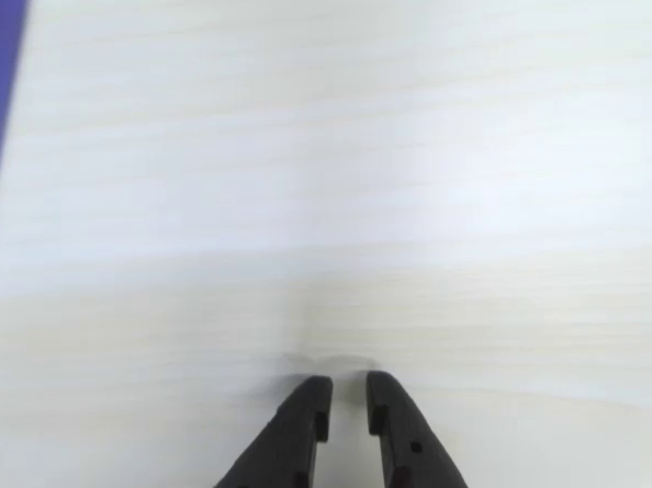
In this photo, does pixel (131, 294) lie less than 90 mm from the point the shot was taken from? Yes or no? no
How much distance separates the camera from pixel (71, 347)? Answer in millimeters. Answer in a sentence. The photo places pixel (71, 347) at a depth of 132 mm.
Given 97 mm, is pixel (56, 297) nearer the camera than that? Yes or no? no
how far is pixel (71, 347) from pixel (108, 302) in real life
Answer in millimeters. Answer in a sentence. Between pixel (108, 302) and pixel (71, 347), the distance is 22 mm.
